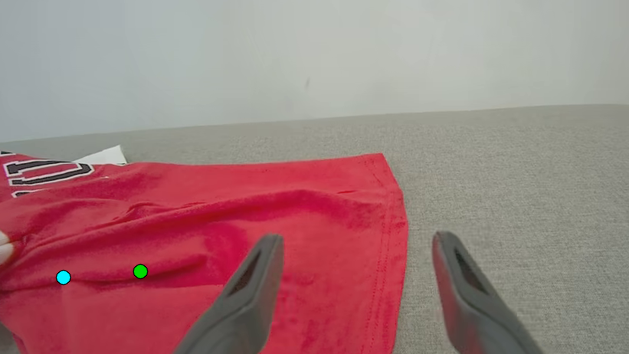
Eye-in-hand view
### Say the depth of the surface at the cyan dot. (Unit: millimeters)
approximately 231 mm

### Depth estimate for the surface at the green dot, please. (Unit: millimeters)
approximately 229 mm

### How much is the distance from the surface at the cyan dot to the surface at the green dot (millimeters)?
approximately 44 mm

